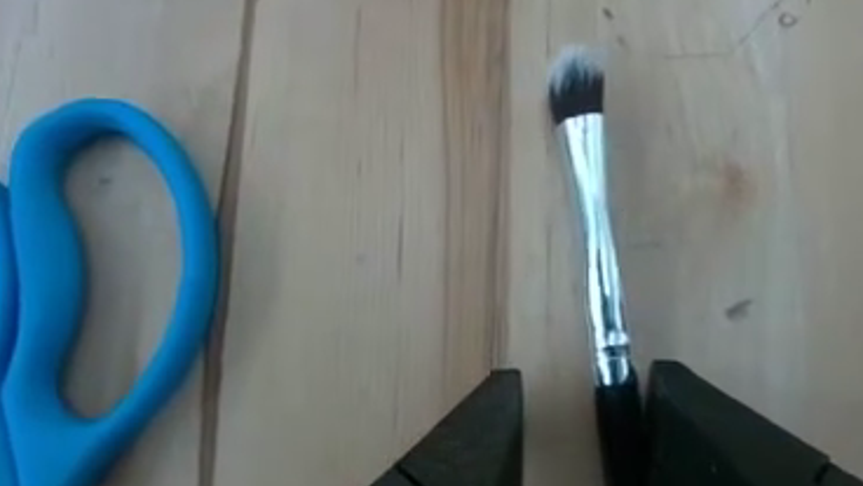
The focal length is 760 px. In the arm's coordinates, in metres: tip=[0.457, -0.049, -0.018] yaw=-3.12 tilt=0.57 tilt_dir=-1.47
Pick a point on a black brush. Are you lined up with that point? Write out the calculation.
Black brush: pixel (585, 210)
Where the gripper would land: (585, 397)
Error right in the image ~ 0.001 m
Error up in the image ~ 0.028 m
Image right, in the arm's axes = (cos(yaw), sin(yaw)) = (cos(-3.12), sin(-3.12)) = (-1.000, -0.022)
Image up, in the arm's axes = (-sin(yaw), cos(yaw)) = (0.022, -1.000)
Move = error right * image right + error up * image up = 0.001 * (-1.000, -0.022) + 0.028 * (0.022, -1.000) = (0.000, -0.028) m
Goal = tip + move = (0.457, -0.049) + (0.000, -0.028) = (0.457, -0.077) m
Distance to move = sqrt(0.000**2 + (-0.028)**2) = 0.028 m
Lined up (within 0.02 m)? 0.028 >= 0.02, so no
